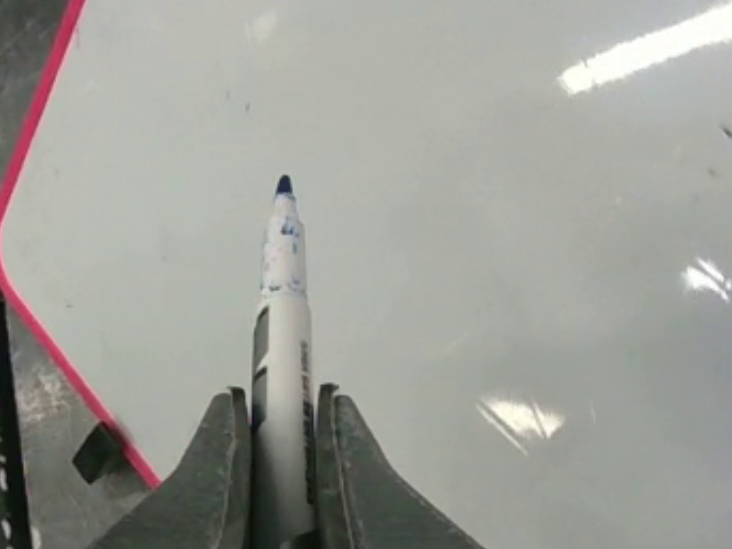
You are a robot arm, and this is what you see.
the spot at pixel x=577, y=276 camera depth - 239 mm.
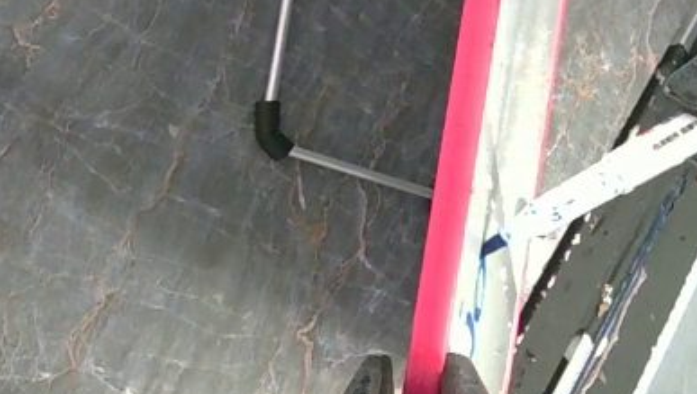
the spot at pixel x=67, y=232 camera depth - 295 mm.
